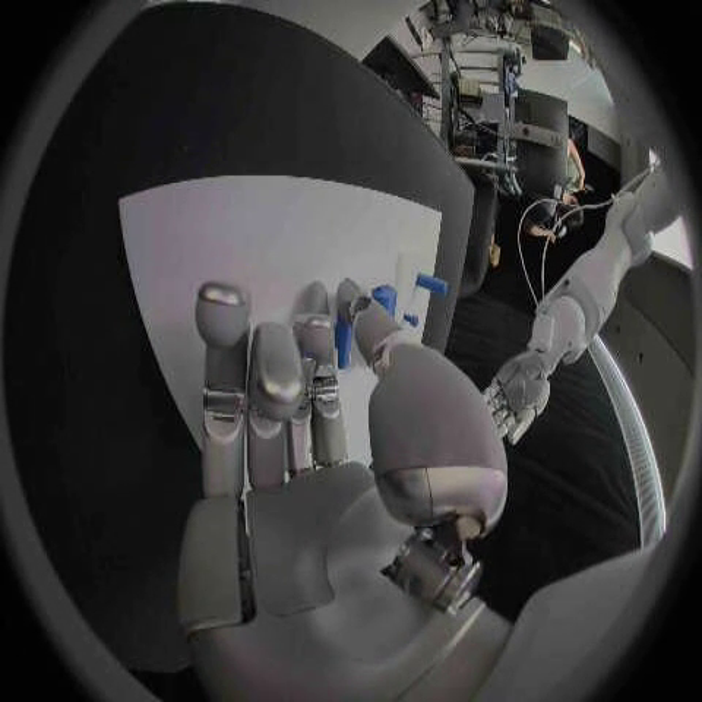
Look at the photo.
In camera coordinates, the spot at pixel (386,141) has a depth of 149 mm.
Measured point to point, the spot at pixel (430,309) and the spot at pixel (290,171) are 376 mm apart.
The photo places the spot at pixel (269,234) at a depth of 101 mm.
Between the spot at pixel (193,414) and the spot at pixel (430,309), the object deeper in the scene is the spot at pixel (430,309).
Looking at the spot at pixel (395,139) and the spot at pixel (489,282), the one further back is the spot at pixel (489,282).
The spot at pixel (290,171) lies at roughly 98 mm from the camera.
